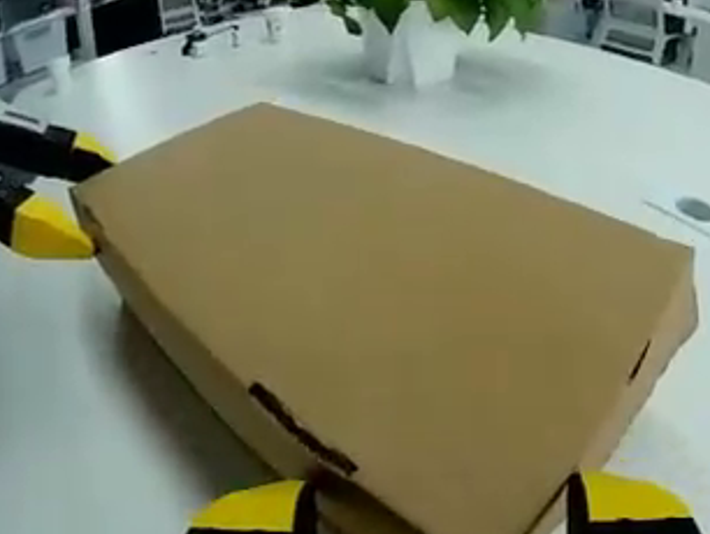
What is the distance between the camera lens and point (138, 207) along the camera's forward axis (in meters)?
0.218

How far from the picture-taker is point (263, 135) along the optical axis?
266 millimetres

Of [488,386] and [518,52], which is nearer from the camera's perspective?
[488,386]

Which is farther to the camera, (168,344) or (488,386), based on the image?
(168,344)

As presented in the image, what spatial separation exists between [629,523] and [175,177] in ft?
0.779

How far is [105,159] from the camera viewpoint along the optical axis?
28.4 centimetres

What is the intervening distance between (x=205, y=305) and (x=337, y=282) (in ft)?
0.147

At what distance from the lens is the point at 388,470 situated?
0.103 metres

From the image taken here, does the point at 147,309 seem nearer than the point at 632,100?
Yes

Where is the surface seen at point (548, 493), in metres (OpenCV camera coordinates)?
(0.041, 0.050, 0.093)

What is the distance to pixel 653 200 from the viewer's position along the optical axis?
14.46 inches

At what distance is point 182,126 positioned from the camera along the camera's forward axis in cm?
61.2

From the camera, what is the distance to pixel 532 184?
40.4cm

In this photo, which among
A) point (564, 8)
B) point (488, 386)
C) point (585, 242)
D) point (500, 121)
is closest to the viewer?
point (488, 386)

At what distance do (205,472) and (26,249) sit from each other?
0.140 meters

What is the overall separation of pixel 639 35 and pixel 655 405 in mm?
3243

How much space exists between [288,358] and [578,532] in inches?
3.43

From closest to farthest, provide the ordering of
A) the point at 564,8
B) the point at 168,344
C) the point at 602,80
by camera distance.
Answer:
the point at 168,344, the point at 602,80, the point at 564,8

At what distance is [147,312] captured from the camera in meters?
0.191

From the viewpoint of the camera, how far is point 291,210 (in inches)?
7.78

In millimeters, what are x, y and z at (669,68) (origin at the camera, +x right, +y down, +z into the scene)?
(2000, -1328, 2519)

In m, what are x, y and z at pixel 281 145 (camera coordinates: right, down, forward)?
(-0.040, -0.064, 0.252)

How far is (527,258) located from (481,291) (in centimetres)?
2.3
